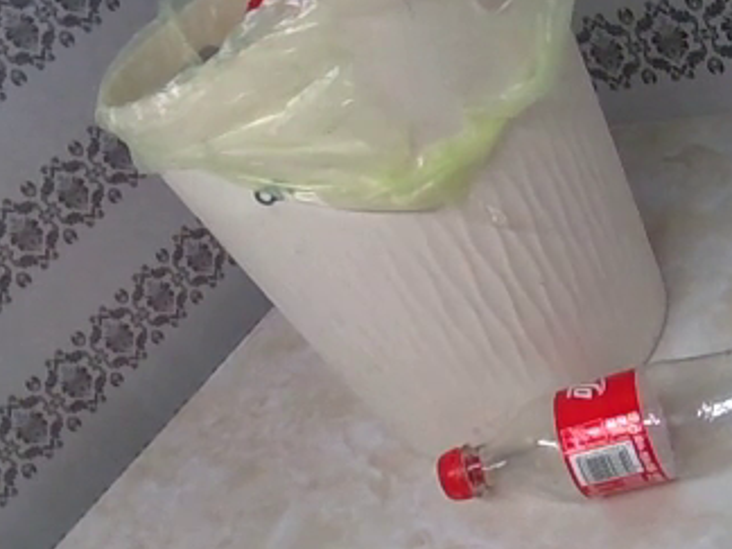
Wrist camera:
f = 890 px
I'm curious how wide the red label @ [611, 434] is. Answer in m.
0.041
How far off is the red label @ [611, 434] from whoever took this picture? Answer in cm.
45.4
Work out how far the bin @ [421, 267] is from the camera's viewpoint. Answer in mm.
464
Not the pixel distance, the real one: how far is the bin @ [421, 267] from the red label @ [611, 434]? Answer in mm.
130
